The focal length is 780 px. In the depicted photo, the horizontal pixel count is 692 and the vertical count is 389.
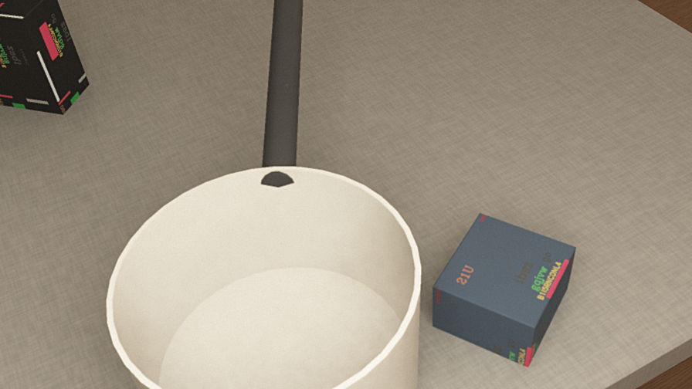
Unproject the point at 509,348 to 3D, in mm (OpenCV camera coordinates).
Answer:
(99, 94, 475)

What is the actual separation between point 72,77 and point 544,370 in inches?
18.69

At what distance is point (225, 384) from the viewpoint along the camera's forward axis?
482 millimetres

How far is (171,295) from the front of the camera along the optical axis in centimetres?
49.7

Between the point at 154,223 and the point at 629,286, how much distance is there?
309mm

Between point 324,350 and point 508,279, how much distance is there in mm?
123

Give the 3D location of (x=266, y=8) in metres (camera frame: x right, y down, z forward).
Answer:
(-0.081, -0.189, 0.794)

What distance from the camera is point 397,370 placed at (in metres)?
0.406

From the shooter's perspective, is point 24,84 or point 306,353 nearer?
point 306,353

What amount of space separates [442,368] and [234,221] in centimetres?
16.1

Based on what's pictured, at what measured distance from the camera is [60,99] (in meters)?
0.685

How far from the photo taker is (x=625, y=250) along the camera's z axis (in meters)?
0.538

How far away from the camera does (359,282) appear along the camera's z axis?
53.0cm

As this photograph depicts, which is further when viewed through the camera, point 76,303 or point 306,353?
point 76,303

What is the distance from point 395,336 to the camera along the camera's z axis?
1.276 feet

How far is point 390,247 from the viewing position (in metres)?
0.472

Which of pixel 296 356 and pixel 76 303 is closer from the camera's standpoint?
pixel 296 356
